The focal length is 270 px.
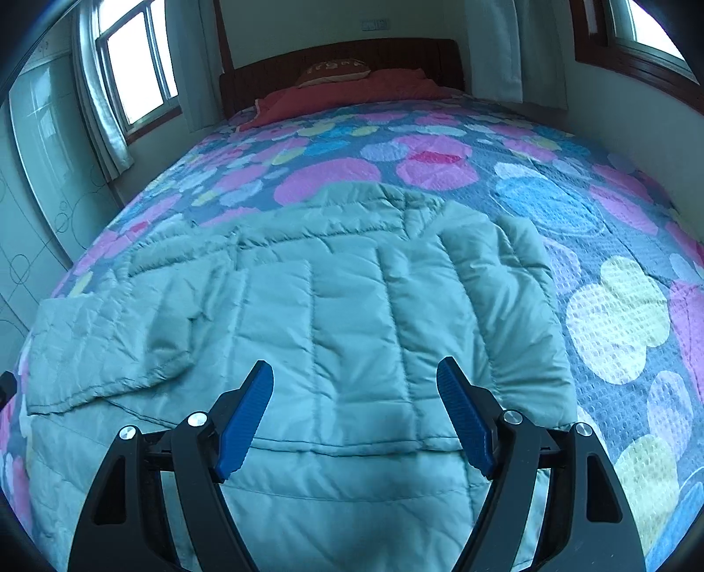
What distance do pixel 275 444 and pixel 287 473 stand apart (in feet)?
0.06

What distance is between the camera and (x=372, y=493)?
0.313 ft

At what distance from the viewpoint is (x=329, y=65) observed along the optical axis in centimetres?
91.4

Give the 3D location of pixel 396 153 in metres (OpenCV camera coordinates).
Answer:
(0.065, -0.234, 0.397)

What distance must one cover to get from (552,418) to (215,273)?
0.906ft

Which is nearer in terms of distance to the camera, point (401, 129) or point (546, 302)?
point (546, 302)

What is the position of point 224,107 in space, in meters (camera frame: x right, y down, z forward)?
(-0.815, -1.163, 1.217)

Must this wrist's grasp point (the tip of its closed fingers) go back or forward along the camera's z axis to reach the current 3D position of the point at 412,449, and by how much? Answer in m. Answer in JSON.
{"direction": "back", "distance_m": 0.019}

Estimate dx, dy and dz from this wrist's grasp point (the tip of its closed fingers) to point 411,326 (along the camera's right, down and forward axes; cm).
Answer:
(3.3, -1.7, 3.9)

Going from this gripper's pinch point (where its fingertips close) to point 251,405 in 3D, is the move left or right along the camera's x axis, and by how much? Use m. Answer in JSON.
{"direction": "left", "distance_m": 0.039}

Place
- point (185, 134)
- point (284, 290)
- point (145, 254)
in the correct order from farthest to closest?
point (185, 134) > point (145, 254) > point (284, 290)

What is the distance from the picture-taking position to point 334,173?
0.37 meters

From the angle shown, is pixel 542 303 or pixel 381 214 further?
pixel 381 214

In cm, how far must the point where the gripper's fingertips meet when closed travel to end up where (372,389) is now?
2.1

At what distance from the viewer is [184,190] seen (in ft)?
1.63

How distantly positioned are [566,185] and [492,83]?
450 mm

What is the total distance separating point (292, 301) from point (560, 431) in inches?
7.01

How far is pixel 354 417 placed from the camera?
0.13 metres

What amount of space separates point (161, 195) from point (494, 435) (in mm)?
785

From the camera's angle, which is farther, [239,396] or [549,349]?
[549,349]

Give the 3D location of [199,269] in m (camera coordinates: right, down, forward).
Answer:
(-0.150, -0.025, 0.228)

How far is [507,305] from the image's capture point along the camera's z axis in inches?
6.23

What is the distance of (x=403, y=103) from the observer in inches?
32.69

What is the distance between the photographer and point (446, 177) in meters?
0.32

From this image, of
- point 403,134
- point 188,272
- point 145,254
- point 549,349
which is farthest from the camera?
point 403,134

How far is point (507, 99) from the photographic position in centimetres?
48.5

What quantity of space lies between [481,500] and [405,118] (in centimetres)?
76.3
